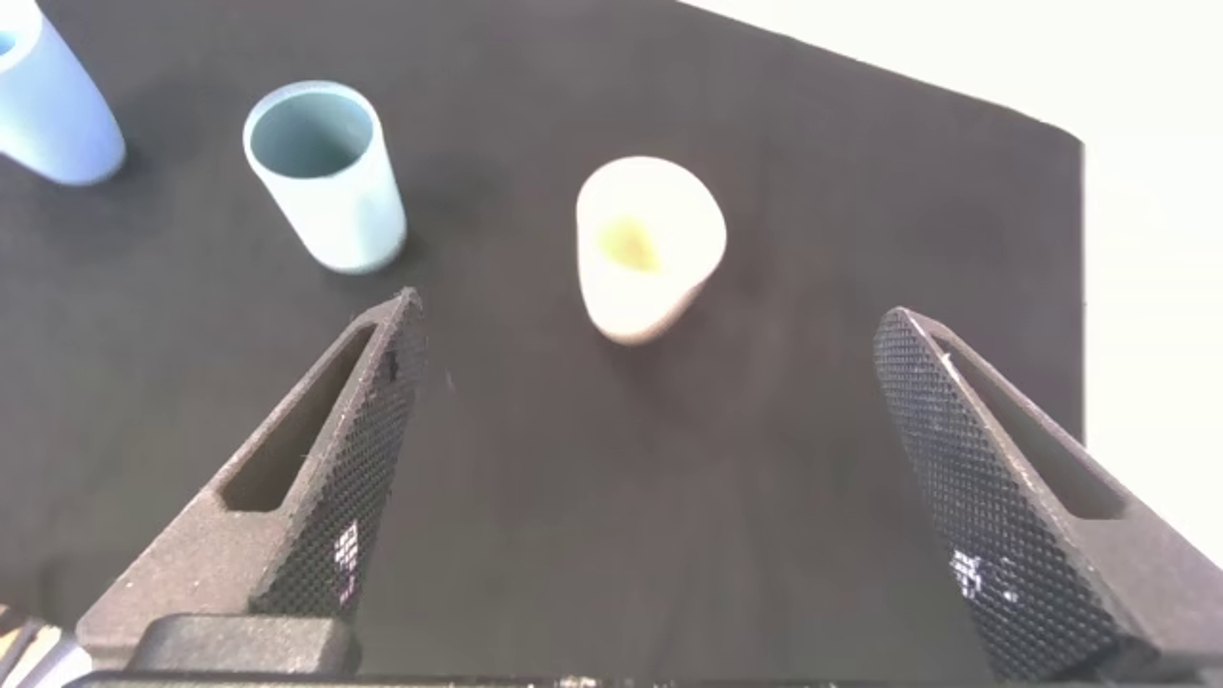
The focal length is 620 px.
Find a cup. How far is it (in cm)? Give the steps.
Pixel: (312, 132)
Edge pixels: (279, 89), (393, 257)
Size in pixels = √((393 − 279)² + (257 − 89)²) = 203 px
Actual size ≈ 11.6 cm
Distance from the camera = focal length × actual size / size in pixels = 620 × 11.6 / 203 = 35.4 cm
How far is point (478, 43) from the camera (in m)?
0.511
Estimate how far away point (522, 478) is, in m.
0.379
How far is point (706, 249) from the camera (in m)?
0.337
